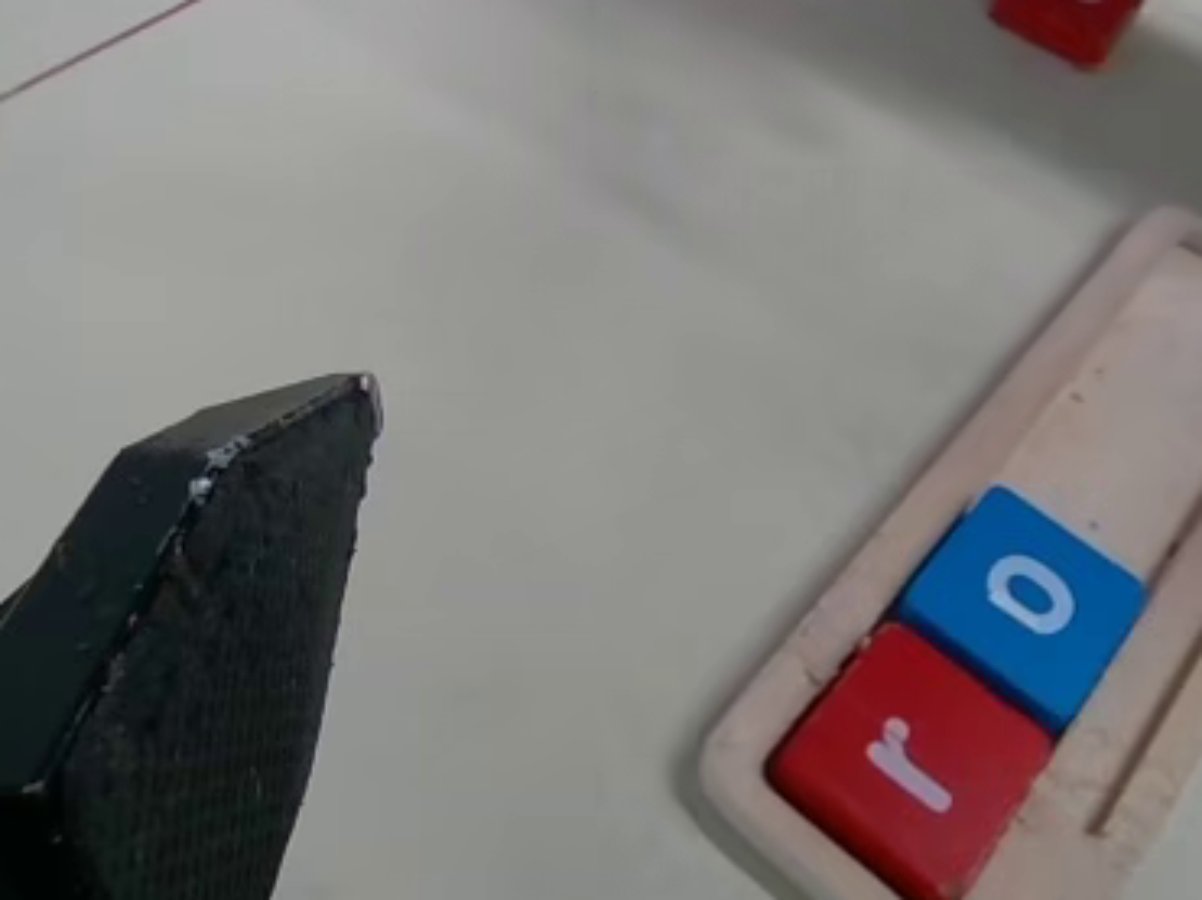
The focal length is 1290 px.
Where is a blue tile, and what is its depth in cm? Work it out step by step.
Location: (1011, 599)
Edges: (942, 541), (1106, 663)
Size in the image = sqrt((1106 - 942)^2 + (663 - 541)^2) = 204 px
Actual size: about 3.1 cm
Depth = focal length * actual size / size in the image = 1290 * 3.1 / 204 = 19.6 cm
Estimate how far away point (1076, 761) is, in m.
0.19
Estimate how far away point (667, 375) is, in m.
0.23
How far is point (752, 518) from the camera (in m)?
0.21
